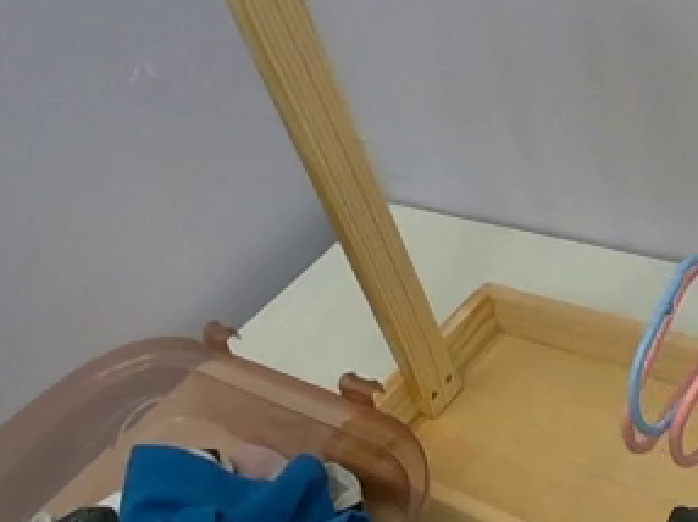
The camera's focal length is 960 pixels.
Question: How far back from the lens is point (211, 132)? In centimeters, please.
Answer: 105.1 centimeters.

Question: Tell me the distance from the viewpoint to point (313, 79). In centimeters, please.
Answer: 67.0 centimeters.

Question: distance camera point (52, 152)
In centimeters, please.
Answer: 92.9 centimeters.

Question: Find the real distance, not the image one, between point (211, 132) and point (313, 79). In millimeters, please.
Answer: 400 millimeters.

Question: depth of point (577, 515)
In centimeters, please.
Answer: 70.9 centimeters.

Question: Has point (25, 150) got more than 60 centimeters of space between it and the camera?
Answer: Yes.

